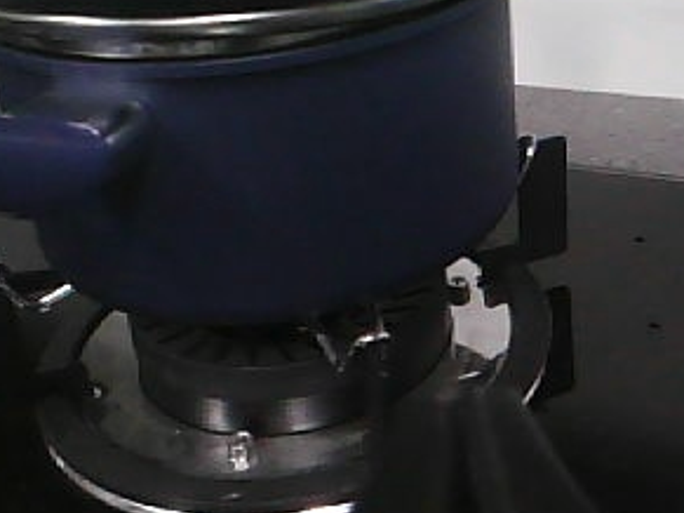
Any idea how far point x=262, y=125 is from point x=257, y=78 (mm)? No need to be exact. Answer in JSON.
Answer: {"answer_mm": 13}
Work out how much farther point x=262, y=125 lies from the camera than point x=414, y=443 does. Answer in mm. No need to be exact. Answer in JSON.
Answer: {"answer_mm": 194}
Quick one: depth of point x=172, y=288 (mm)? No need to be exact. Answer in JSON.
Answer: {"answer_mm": 325}
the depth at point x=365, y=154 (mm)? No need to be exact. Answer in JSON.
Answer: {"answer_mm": 306}
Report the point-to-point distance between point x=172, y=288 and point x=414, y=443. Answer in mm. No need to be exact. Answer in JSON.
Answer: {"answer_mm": 229}
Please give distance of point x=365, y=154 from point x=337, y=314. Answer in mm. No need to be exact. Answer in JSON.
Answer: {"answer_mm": 51}
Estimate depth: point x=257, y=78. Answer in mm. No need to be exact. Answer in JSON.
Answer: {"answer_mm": 289}
